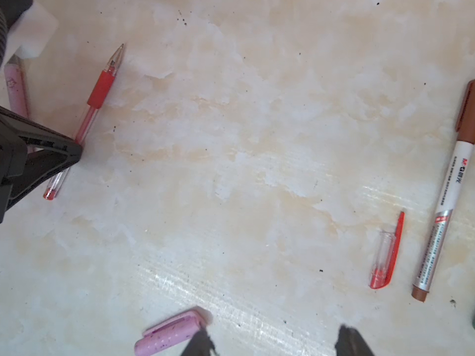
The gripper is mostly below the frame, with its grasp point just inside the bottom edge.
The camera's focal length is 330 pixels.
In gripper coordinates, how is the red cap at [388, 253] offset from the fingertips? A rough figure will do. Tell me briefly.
You'd move 3 inches right, 3 inches down and 4 inches forward.
